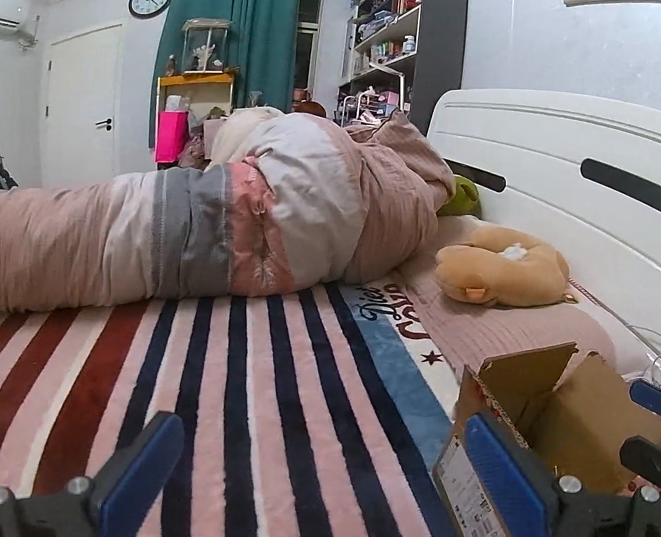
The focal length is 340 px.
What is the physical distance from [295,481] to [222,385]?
0.599 ft

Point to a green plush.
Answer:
(462, 198)

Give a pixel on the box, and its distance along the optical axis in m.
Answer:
(533,431), 0.321 m

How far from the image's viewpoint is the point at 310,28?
249.9 cm

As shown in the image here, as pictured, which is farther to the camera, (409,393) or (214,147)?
(214,147)

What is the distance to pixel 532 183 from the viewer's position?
0.846m

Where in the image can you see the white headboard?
[598,176]

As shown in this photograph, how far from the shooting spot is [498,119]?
990 millimetres

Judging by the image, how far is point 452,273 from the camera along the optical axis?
22.25 inches

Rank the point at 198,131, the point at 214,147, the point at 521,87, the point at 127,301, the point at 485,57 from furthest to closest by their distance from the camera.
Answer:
1. the point at 198,131
2. the point at 214,147
3. the point at 485,57
4. the point at 521,87
5. the point at 127,301

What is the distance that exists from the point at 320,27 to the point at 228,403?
3152 mm

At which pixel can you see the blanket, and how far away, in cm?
(228, 437), 34.6 cm

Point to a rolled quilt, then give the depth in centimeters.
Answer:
(173, 241), 55.2 centimeters

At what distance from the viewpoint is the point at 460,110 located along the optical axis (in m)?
1.205

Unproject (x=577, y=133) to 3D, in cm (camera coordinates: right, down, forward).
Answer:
(66.1, -39.4, 67.1)

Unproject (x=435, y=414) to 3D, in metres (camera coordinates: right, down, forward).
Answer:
(0.147, 0.197, 0.413)

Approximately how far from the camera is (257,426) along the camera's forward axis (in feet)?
1.211

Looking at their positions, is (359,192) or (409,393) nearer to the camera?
(409,393)

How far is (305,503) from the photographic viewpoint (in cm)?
27.9

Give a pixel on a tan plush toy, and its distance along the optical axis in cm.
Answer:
(506,269), 55.1 cm

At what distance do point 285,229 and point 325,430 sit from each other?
0.355m

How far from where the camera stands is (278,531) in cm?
24.5

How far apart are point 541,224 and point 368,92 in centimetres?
170.4
